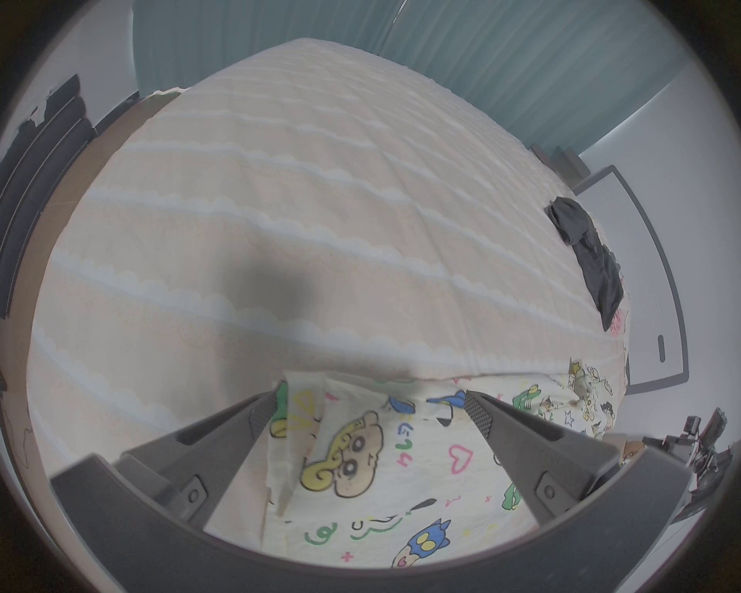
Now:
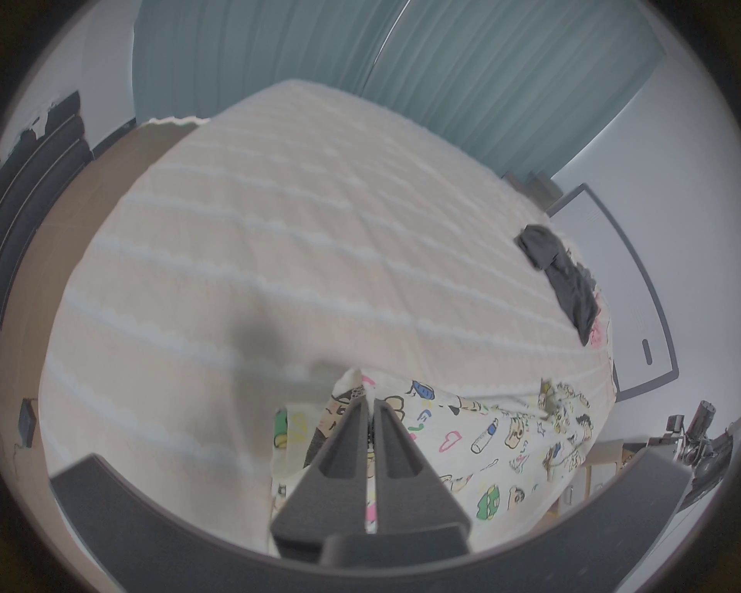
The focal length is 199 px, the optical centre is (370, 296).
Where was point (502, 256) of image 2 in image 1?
[534, 223]
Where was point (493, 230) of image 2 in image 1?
[524, 195]
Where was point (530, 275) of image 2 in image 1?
[560, 248]
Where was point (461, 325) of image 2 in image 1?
[498, 288]
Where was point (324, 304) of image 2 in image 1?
[341, 246]
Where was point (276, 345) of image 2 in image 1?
[278, 294]
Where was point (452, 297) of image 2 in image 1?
[488, 255]
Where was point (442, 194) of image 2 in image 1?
[471, 150]
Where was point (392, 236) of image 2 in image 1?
[421, 181]
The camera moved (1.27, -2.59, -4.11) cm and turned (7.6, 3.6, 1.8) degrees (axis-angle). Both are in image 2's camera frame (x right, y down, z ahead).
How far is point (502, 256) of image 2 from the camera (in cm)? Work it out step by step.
Match in image 1: (534, 223)
Lens distortion: too large to triangulate
Depth ≈ 43.9 cm
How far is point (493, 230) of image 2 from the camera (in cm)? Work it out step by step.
Match in image 1: (524, 195)
Lens distortion: too large to triangulate
Depth ≈ 48.7 cm
